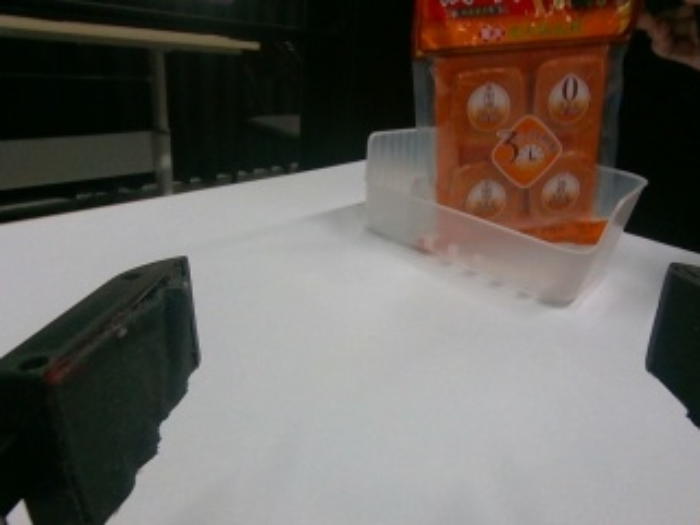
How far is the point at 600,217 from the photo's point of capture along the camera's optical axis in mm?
439

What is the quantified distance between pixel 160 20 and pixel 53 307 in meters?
1.033

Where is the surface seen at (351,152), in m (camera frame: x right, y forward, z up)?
(0.006, 1.502, 0.348)

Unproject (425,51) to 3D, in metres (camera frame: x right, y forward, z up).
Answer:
(0.064, 0.394, 0.177)

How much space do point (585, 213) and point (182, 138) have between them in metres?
2.196

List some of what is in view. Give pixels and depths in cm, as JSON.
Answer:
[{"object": "tub", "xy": [506, 235], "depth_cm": 37.2}, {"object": "packet", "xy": [521, 132], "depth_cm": 39.7}]

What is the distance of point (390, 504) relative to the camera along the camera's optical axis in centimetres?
19.9

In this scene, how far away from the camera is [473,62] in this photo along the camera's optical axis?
0.388 meters

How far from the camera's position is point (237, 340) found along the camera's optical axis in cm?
29.4

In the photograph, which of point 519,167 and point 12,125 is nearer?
point 519,167

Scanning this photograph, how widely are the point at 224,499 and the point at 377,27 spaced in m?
1.376

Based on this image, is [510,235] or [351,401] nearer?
[351,401]

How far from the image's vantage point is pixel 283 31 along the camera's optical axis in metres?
1.344

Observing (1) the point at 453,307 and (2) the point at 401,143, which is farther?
(2) the point at 401,143

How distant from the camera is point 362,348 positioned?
297 millimetres

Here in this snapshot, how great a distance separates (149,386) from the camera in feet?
0.255

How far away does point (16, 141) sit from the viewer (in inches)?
59.57

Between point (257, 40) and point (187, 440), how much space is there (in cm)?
130.6
